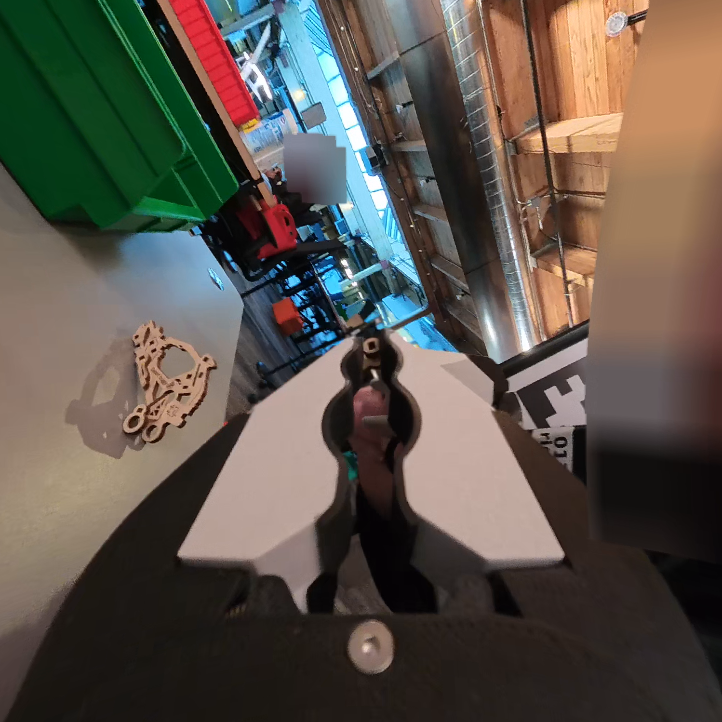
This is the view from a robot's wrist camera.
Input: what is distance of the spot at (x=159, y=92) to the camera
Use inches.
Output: The camera is 16.0 in from the spot at (x=159, y=92).
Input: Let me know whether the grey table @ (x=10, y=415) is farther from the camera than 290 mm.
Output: nope
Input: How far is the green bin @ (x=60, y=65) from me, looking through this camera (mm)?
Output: Approximately 229 mm.
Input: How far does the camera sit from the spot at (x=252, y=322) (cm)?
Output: Approximately 388.9 cm.
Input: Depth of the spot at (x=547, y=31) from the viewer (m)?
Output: Depth: 3.356 m.
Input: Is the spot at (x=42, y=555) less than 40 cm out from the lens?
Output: yep
